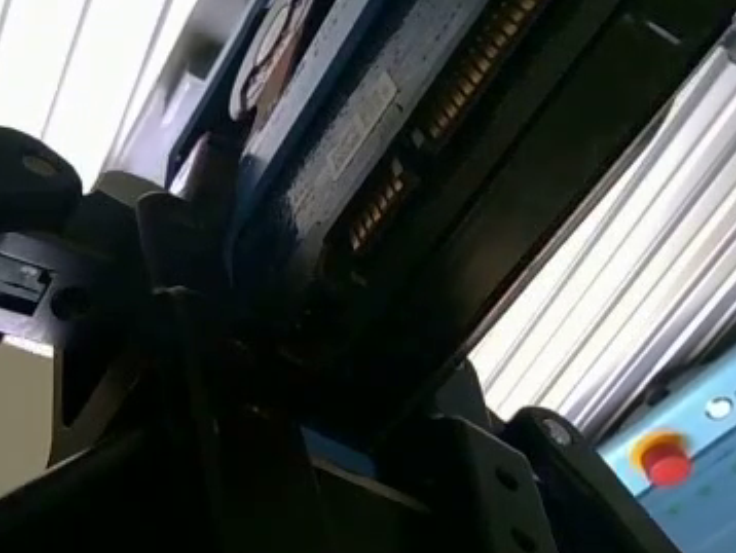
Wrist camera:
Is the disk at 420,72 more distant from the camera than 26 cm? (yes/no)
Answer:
No
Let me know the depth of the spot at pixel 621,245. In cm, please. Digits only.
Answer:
53.5
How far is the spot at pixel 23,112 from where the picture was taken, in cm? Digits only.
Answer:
44.4
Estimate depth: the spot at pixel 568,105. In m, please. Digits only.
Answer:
0.096
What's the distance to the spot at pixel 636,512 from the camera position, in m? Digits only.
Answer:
0.116
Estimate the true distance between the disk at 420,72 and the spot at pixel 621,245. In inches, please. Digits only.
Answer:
18.0
